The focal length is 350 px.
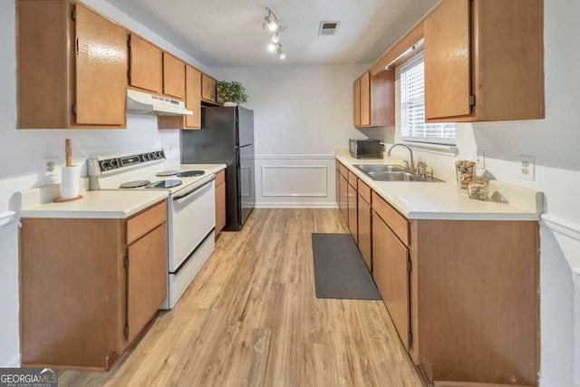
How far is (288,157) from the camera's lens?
5.85 meters

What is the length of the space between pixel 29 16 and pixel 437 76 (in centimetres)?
225

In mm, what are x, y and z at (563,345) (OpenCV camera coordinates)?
(1195, 666, 1523)

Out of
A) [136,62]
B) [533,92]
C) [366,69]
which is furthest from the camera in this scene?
[366,69]

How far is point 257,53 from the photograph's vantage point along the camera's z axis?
4.70m

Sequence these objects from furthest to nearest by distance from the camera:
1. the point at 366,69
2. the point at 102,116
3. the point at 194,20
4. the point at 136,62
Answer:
the point at 366,69 → the point at 194,20 → the point at 136,62 → the point at 102,116

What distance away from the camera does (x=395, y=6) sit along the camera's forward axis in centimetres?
306

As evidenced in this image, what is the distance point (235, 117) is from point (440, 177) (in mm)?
2576

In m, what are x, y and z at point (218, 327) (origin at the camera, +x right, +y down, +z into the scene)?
(-0.47, 0.88, 2.28)

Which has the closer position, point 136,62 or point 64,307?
point 64,307

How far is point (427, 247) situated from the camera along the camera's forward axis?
169 cm

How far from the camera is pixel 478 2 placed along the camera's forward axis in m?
1.64

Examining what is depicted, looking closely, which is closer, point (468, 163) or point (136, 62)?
point (468, 163)

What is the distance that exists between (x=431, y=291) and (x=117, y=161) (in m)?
2.47

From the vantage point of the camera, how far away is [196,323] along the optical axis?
7.68 ft

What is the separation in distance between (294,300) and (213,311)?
0.60 m

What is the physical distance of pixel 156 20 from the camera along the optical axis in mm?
3305

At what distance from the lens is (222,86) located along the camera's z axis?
16.3 ft

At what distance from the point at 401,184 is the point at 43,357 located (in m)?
2.45

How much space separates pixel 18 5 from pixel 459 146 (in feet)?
9.32

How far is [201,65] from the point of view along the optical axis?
210 inches

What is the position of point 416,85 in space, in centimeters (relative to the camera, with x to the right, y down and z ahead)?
(139, -119, 384)

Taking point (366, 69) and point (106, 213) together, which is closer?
point (106, 213)
